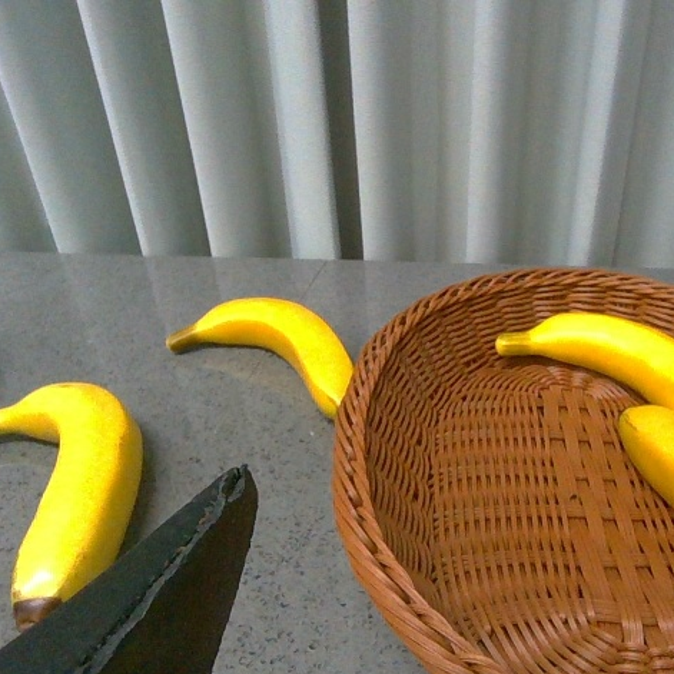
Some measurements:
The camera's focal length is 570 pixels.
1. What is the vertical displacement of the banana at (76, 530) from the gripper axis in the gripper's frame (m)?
0.125 metres down
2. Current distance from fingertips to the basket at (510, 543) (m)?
0.193 metres
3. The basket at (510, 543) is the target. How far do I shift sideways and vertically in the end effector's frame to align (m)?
0.034 metres right, 0.150 metres down
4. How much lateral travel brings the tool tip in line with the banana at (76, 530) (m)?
0.162 metres left
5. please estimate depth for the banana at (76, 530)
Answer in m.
0.251 metres
